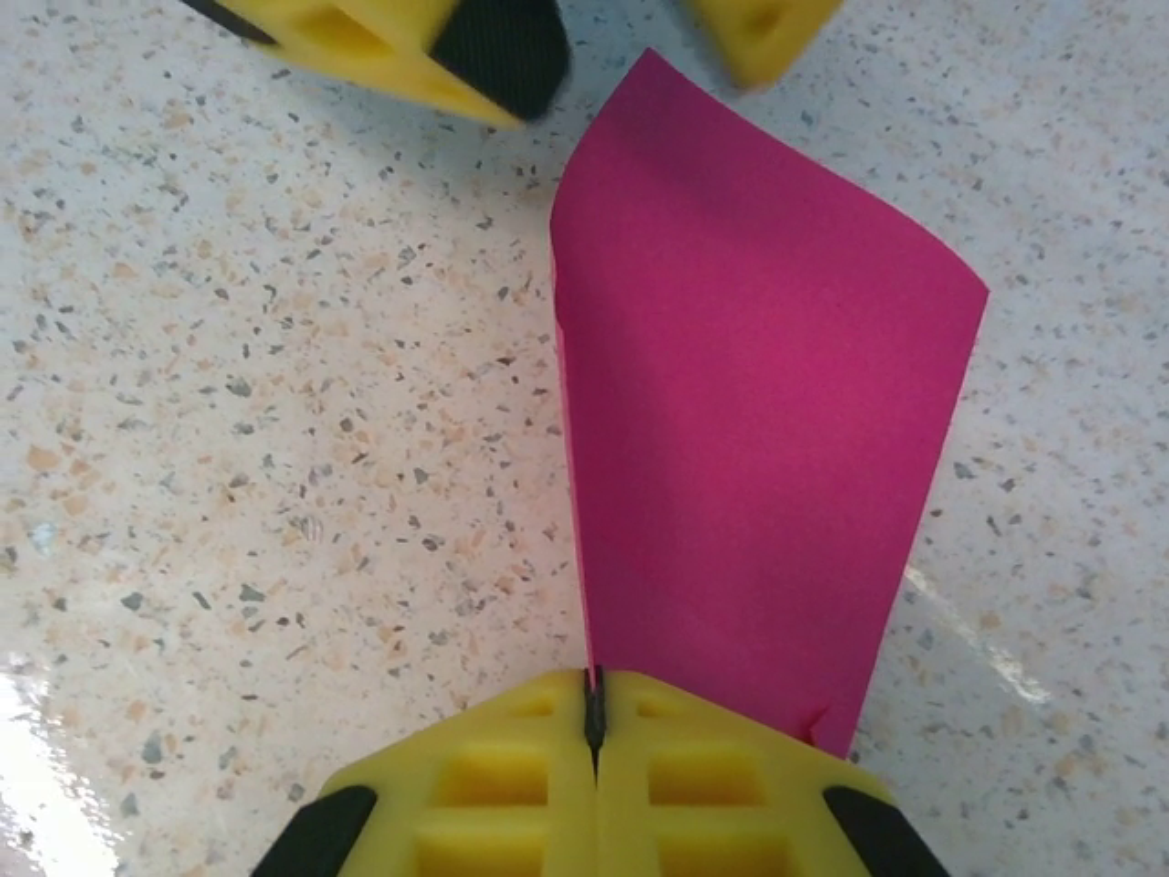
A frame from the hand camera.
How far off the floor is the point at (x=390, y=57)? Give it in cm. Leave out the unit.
5.3

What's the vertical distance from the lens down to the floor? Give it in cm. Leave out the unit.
12.4

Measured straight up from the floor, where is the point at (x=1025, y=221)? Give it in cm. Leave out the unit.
0.0

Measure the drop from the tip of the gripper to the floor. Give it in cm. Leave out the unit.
2.6

